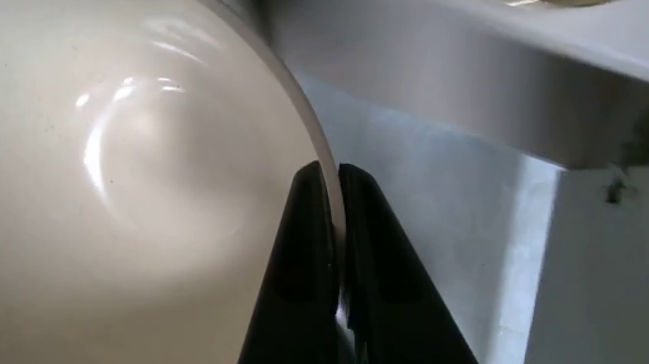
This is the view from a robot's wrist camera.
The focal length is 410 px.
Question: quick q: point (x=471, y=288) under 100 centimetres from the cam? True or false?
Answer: True

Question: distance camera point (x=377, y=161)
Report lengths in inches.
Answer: The camera is 26.7 inches from point (x=377, y=161).

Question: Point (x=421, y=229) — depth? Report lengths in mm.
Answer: It's 678 millimetres away.

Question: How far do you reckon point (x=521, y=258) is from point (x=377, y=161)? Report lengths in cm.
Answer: They're about 27.8 centimetres apart.

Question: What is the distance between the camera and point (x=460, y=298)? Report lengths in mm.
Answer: Roughly 679 millimetres from the viewpoint.

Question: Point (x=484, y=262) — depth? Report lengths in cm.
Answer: Approximately 67.6 centimetres.

